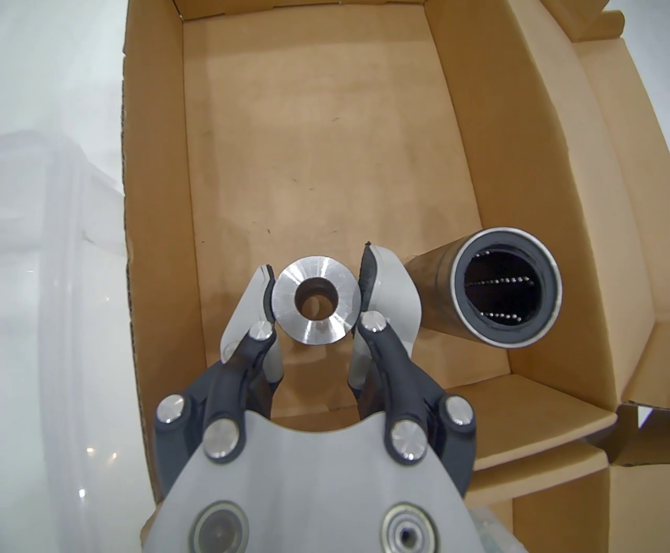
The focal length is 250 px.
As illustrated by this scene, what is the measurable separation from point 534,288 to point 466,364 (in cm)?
8.4

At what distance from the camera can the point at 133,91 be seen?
0.12 metres

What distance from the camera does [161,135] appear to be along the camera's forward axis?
13.9cm

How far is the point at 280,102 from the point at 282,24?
0.234 feet

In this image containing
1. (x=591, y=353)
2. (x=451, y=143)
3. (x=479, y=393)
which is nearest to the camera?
(x=591, y=353)

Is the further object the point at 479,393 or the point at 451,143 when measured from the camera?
the point at 451,143

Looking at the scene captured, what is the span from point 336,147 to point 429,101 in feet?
0.27

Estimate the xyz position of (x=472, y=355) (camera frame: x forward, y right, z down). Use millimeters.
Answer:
(165, 101, 60)

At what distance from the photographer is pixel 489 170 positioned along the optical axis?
16.3 cm

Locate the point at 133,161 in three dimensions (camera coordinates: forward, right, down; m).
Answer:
(0.112, -0.088, -0.049)

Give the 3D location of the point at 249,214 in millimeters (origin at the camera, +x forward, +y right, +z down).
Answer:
(170, -52, -36)

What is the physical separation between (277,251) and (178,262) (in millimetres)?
59

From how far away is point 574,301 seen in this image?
4.73 inches

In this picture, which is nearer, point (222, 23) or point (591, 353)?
point (591, 353)

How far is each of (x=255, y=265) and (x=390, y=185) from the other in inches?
4.31

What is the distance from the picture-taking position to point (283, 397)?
158 mm

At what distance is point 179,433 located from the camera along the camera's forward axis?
0.06m

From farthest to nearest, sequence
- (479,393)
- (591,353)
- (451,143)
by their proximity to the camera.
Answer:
(451,143) → (479,393) → (591,353)

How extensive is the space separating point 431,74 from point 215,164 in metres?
0.18

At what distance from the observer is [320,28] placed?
0.19 metres

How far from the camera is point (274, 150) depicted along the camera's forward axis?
0.18 metres

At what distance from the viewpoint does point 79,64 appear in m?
0.18
